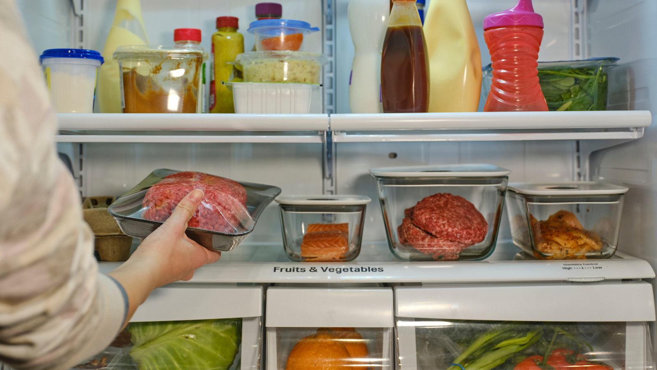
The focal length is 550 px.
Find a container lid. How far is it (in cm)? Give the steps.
Position in the image: (442, 170)
Edges: (370, 172), (509, 170)
Size in pixels = √((509 - 370)² + (172 - 170)²) = 139 px
Real size ≈ 18.8 cm
Distance = focal length · real size / size in pixels = 550 · 18.8 / 139 = 74.4 cm
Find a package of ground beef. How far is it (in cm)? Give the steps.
Position in the image: (210, 216)
Edges: (110, 205), (264, 208)
Size in pixels = √((264 - 110)² + (208 - 205)²) = 154 px
Real size ≈ 17.7 cm
Distance = focal length · real size / size in pixels = 550 · 17.7 / 154 = 63.2 cm
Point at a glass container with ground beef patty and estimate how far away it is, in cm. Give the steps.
Position in the image: (442, 210)
Edges: (382, 210), (501, 209)
Size in pixels = √((501 - 382)² + (210 - 209)²) = 119 px
Real size ≈ 15.8 cm
Distance = focal length · real size / size in pixels = 550 · 15.8 / 119 = 73.0 cm
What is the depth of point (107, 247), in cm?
74.2
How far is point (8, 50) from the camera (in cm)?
33.2
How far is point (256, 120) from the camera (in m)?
0.678
